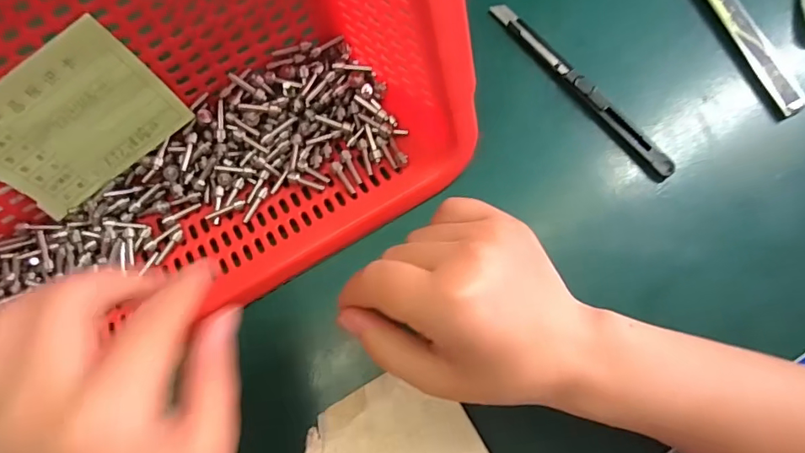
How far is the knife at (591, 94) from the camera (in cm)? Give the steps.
Edges: (496, 5), (669, 177)
Real size across the line of sight ≈ 15.1 cm
Apparent size = sqrt((669 - 496)^2 + (177 - 5)^2) = 244 px
Focal length ≈ 490 px
Depth = focal length * real size / apparent size = 490 * 15.1 / 244 = 30.3 cm
